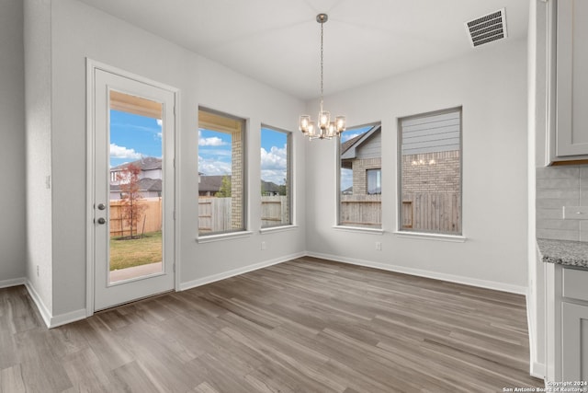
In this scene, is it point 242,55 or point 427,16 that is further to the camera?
point 242,55

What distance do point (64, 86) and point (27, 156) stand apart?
175cm

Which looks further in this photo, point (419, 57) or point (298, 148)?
point (298, 148)

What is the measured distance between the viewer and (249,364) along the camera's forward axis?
1.99 m

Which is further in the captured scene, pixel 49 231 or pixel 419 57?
pixel 419 57

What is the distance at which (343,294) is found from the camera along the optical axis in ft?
11.0

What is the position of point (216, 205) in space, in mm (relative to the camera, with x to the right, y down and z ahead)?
(-1122, 133, 4078)

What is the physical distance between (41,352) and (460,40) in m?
5.10

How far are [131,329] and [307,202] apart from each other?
11.7ft

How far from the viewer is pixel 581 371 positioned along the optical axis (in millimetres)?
1234

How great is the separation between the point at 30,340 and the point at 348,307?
9.21 ft

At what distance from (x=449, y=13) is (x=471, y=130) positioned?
1493 mm

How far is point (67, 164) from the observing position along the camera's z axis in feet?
8.61

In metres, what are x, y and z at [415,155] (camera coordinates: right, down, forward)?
(1.85, -0.63, 4.29)

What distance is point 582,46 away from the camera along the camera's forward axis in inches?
58.4

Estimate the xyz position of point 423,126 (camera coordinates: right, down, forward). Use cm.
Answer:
(194, -105, 423)

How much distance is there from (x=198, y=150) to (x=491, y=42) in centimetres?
389

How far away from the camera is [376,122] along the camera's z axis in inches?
181

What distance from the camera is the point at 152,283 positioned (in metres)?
3.25

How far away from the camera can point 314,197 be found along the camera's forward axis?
5.34 metres

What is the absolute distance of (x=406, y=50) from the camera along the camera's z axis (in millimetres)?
3604

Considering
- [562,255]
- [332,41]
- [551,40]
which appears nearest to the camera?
[562,255]

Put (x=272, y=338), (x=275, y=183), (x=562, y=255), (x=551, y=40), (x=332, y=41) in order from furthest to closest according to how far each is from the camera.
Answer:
1. (x=275, y=183)
2. (x=332, y=41)
3. (x=272, y=338)
4. (x=551, y=40)
5. (x=562, y=255)
